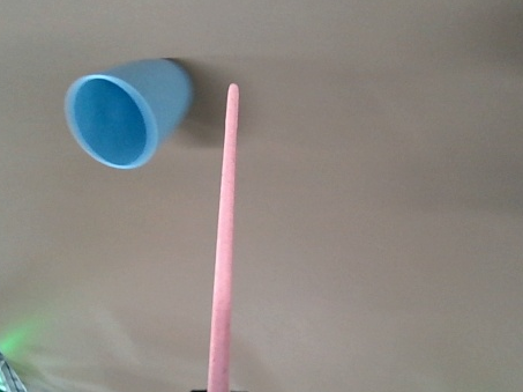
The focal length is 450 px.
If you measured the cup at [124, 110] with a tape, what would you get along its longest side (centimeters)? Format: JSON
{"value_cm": 11.4}

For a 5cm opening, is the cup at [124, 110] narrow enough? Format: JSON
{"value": false}

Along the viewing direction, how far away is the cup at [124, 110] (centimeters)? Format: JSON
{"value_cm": 42.9}

